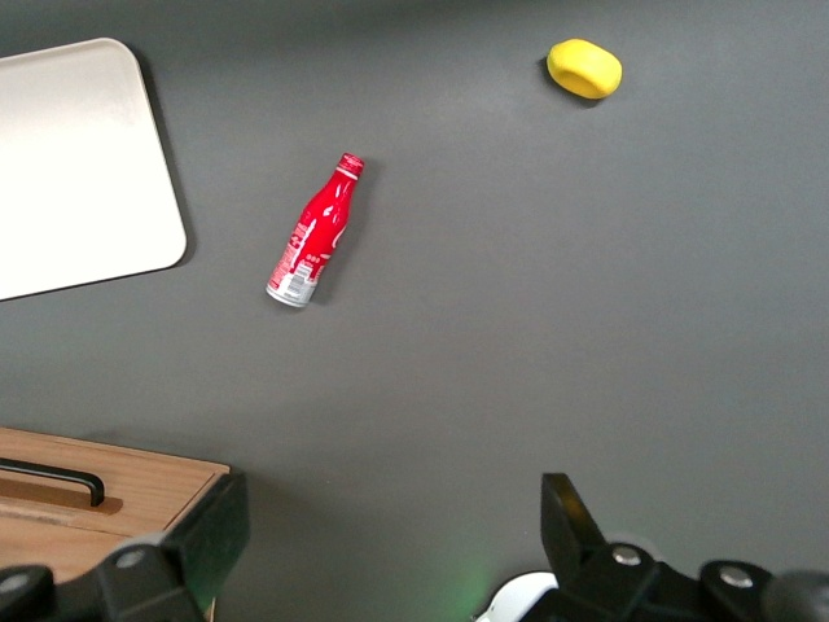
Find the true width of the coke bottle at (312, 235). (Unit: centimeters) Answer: Somewhere near 5.2 centimeters.
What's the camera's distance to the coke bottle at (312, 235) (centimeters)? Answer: 57.9 centimeters or so.
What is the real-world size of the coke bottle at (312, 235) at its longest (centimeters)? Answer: It's about 19.0 centimeters long.
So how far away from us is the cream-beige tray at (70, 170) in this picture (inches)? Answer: Roughly 23.8 inches from the viewpoint.
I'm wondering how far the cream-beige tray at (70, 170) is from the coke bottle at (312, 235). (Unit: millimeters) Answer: I get 316 millimeters.
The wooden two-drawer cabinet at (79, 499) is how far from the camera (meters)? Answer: It's 0.540 meters away.
